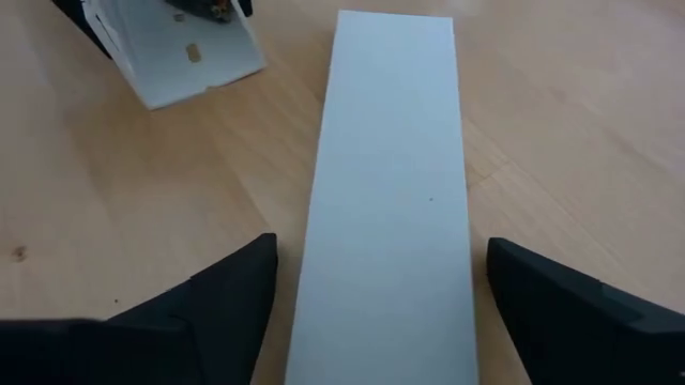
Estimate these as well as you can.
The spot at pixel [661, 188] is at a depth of 12.1 cm.
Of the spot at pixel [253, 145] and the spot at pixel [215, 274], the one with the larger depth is the spot at pixel [253, 145].
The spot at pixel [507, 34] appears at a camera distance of 15.1 cm.
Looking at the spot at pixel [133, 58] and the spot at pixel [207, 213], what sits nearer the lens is the spot at pixel [207, 213].
